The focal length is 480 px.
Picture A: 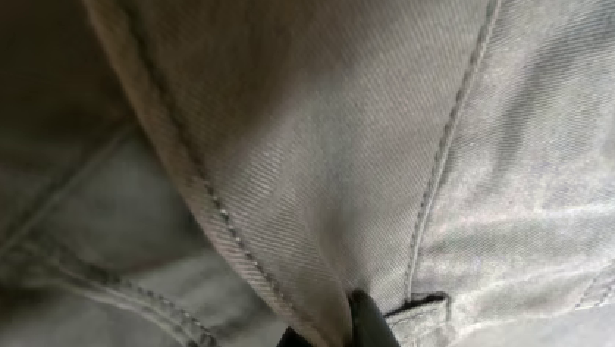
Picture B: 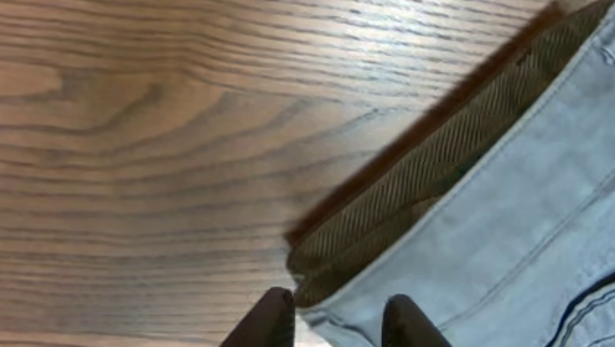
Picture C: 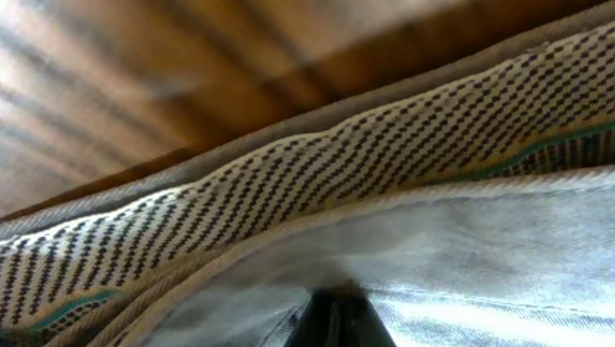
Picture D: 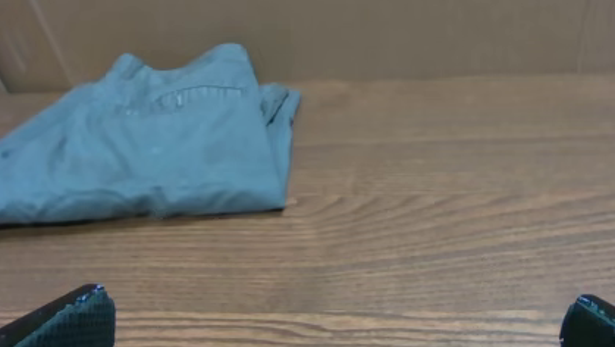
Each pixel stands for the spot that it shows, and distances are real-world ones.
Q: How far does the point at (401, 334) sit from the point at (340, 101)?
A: 333 mm
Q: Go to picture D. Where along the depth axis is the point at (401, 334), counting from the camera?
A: 286 mm
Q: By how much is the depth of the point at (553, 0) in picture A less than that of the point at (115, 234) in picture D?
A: 299 mm
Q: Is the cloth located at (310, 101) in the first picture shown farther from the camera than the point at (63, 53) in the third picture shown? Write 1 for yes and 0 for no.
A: 1
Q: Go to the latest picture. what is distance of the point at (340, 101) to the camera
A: 564 mm
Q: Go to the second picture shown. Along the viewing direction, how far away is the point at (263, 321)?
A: 79 mm
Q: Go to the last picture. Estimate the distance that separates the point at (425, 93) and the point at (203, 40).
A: 284 mm
